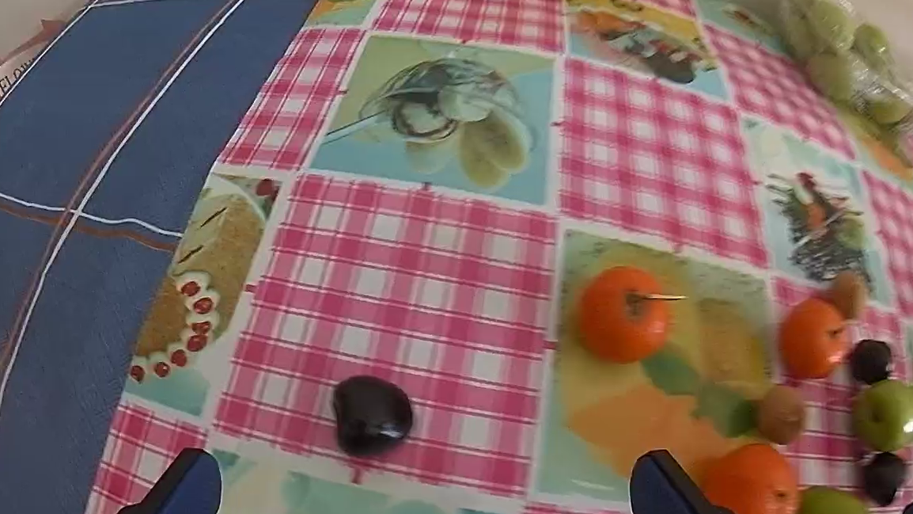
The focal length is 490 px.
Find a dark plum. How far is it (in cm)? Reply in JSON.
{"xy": [372, 414], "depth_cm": 15.9}
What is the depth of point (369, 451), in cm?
16.4
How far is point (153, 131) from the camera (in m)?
0.24
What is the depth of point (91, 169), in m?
0.23
